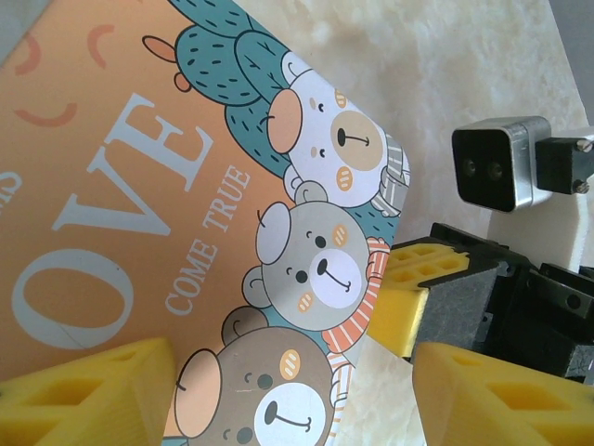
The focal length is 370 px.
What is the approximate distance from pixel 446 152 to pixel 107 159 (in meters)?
0.263

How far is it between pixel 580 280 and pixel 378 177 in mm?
100

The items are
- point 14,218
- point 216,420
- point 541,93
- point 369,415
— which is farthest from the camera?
point 541,93

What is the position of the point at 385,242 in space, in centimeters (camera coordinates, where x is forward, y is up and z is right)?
(13.9, -0.6, 3.6)

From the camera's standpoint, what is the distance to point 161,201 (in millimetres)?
95

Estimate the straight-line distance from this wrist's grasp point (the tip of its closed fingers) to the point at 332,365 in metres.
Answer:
0.033

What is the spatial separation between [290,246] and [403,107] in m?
0.190

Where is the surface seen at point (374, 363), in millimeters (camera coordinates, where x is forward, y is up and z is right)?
(229, -87, 53)

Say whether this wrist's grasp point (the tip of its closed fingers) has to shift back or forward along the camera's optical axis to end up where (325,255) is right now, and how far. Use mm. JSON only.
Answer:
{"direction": "forward", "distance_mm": 29}

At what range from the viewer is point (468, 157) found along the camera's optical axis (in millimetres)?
179

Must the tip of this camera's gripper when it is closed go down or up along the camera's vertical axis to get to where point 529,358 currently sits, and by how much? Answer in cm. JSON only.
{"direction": "down", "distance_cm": 2.4}

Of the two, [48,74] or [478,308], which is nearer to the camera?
[48,74]

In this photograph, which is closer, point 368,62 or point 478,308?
point 478,308

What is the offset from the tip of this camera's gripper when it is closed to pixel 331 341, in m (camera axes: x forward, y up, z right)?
(0.028, -0.004, 0.013)

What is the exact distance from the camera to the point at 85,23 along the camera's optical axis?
0.286 ft

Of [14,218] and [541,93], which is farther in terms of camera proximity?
[541,93]

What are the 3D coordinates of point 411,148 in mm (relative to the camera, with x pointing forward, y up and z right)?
(263, 56, 87)

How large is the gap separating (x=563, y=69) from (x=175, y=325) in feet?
1.711

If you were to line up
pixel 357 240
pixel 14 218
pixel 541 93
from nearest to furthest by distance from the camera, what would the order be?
pixel 14 218 < pixel 357 240 < pixel 541 93

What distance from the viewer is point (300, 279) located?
117mm

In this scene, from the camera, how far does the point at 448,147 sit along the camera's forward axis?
28.8 cm

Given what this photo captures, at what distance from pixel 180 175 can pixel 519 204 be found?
0.481ft

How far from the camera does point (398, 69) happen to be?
0.857 feet

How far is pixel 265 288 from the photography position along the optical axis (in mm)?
110

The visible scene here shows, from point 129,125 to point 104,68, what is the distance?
15 millimetres

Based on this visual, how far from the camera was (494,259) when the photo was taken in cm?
16.5

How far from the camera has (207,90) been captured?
10.4 centimetres
